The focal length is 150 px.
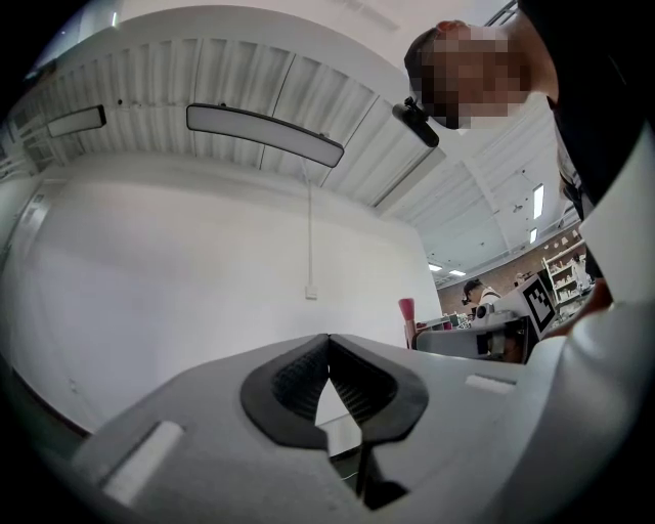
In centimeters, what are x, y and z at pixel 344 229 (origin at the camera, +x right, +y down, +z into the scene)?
(18.4, -35.9, 180.8)

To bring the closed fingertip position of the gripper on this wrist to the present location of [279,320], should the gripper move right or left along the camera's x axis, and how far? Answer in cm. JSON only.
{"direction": "left", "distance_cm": 36.7}

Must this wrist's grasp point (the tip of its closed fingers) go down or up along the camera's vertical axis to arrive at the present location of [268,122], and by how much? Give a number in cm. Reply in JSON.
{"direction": "up", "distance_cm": 107.4}

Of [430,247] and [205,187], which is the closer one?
[205,187]

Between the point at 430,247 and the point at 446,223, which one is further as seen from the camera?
the point at 430,247

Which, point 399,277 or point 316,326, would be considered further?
point 399,277

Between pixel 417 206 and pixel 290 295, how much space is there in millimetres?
2444

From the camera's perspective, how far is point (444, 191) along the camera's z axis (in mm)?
2013

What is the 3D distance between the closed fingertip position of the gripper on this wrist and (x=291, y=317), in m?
1.109

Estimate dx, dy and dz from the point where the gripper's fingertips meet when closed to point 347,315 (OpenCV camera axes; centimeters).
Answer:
(15.9, 45.2, 123.1)

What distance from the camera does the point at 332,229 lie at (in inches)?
67.35

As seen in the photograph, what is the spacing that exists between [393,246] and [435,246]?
2368 millimetres

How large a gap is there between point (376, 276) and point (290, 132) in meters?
1.632

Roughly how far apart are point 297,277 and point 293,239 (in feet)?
1.216

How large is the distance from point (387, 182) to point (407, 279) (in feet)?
4.561

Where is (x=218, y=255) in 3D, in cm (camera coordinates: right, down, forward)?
(-84.3, -3.5, 103.4)

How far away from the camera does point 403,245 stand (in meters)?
2.351

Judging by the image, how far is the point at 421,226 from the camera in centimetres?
285.2

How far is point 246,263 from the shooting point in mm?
1116

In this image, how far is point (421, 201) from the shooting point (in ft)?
7.299

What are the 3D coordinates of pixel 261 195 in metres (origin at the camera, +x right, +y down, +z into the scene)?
(-0.696, -0.661, 1.454)

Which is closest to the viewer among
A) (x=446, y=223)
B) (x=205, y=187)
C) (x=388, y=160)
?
(x=205, y=187)

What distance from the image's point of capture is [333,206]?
190.6 cm

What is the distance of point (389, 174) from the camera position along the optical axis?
1.820 m

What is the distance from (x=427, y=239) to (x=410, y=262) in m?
1.632

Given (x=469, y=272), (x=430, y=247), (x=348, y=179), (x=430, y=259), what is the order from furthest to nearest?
(x=469, y=272)
(x=430, y=259)
(x=430, y=247)
(x=348, y=179)

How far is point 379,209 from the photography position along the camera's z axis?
2.346 metres
